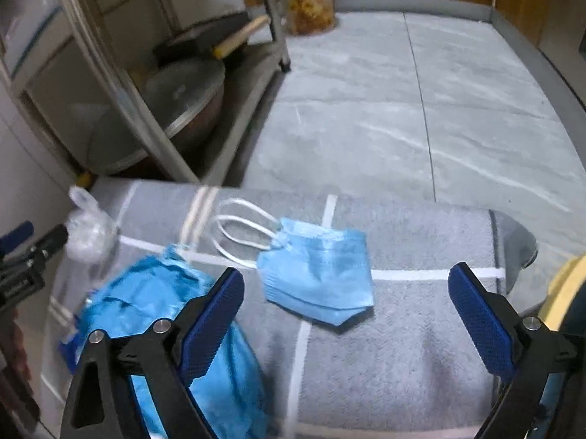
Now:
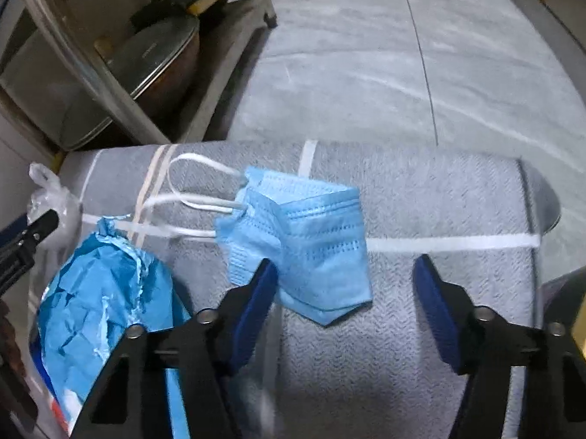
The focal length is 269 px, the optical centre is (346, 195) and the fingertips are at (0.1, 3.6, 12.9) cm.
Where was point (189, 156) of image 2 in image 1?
[232, 201]
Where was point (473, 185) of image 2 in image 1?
[453, 232]
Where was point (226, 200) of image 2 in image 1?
[265, 239]
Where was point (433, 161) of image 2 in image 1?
[424, 214]
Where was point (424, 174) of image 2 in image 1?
[417, 224]
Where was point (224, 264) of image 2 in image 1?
[261, 285]
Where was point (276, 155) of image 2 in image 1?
[304, 205]
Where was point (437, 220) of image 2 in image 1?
[425, 257]
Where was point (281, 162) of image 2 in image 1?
[309, 212]
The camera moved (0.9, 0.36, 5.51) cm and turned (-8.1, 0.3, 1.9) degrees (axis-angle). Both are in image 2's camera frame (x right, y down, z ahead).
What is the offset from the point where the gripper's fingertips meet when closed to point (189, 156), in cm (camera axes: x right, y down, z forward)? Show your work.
Same point in image 1: (232, 201)
Lens distortion: too large to triangulate
Depth by eye ≈ 16.1 cm
Right of the camera ≈ -10.9 cm
Down from the camera ≈ -2.7 cm
Offset = (right, down, depth) - fingertips = (-10.9, -2.7, 16.1) - (0.1, 3.6, 12.9) = (-11.0, -6.3, 3.2) cm
Between the fingers? no
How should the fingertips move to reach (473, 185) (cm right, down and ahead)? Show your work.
Same point in image 1: (453, 232)
Lens distortion: too large to triangulate
Depth by eye ≈ 14.1 cm
Right of the camera ≈ 7.2 cm
Down from the camera ≈ -0.6 cm
Offset = (right, down, depth) - fingertips = (7.2, -0.6, 14.1) - (0.1, 3.6, 12.9) = (7.1, -4.2, 1.2) cm
Between the fingers? no
